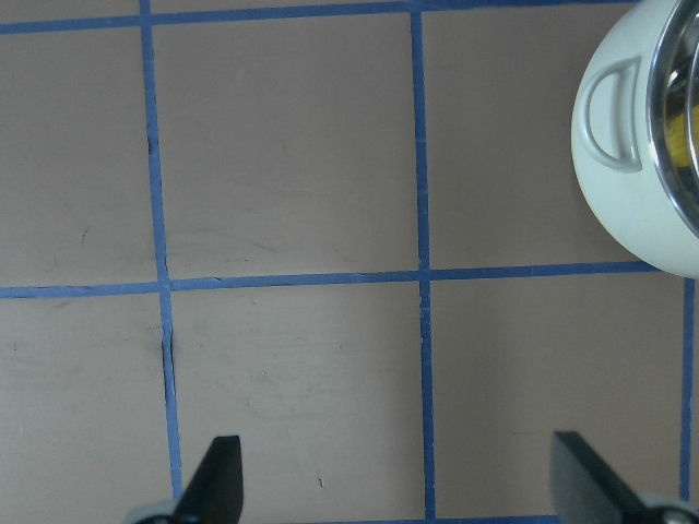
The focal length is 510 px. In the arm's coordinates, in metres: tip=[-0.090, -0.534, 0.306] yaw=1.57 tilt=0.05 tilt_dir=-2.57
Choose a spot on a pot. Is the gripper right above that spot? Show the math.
Pot: pixel (628, 164)
Going straight down, the gripper lands at: (375, 304)
Error right in the image ≈ 0.166 m
Error up in the image ≈ 0.110 m
Image right, in the arm's axes = (cos(yaw), sin(yaw)) = (cos(1.57), sin(1.57)) = (0.001, 1.000)
Image up, in the arm's axes = (-sin(yaw), cos(yaw)) = (-1.000, 0.001)
Move = error right × image right + error up × image up = 0.166 × (0.001, 1.000) + 0.110 × (-1.000, 0.001) = (-0.110, 0.166) m
Goal = tip + move = (-0.090, -0.534) + (-0.110, 0.166) = (-0.200, -0.368) m
Distance to move = √((-0.110)² + 0.166²) = 0.199 m
Lined up (within 0.02 m)? 0.199 ≥ 0.02, so no
